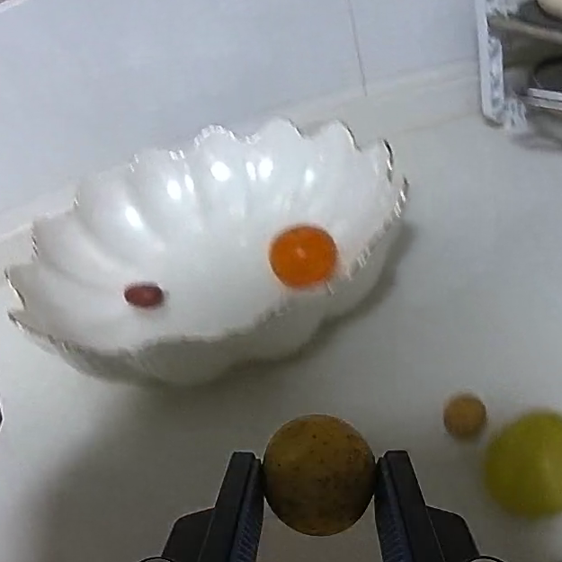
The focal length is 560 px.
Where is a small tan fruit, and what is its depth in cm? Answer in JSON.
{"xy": [463, 414], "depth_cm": 26.4}
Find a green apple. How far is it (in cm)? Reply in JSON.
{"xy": [537, 463], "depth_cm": 20.7}
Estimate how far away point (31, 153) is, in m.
0.45
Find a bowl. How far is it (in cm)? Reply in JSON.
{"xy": [166, 221], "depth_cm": 46.2}
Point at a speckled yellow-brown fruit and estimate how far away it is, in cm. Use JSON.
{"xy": [319, 484], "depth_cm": 11.1}
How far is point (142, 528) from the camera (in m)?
0.26
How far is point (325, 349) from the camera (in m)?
0.34
